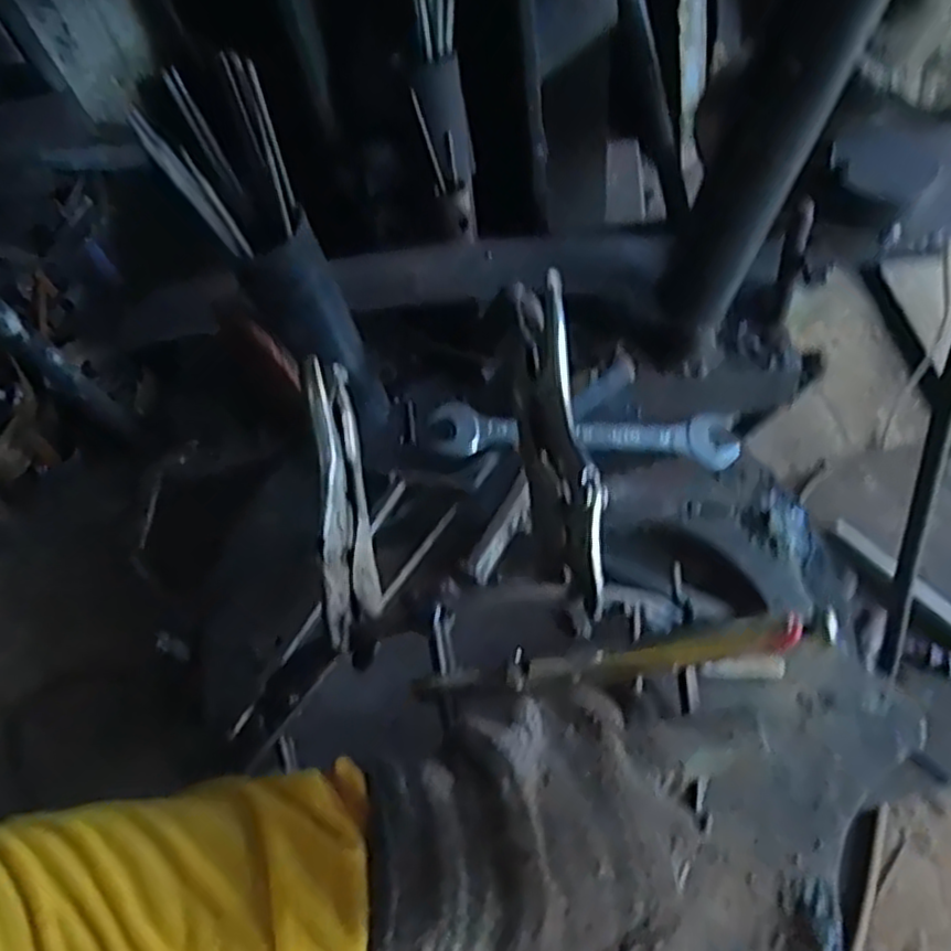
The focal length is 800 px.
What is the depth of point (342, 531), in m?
0.427
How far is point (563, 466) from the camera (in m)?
0.433
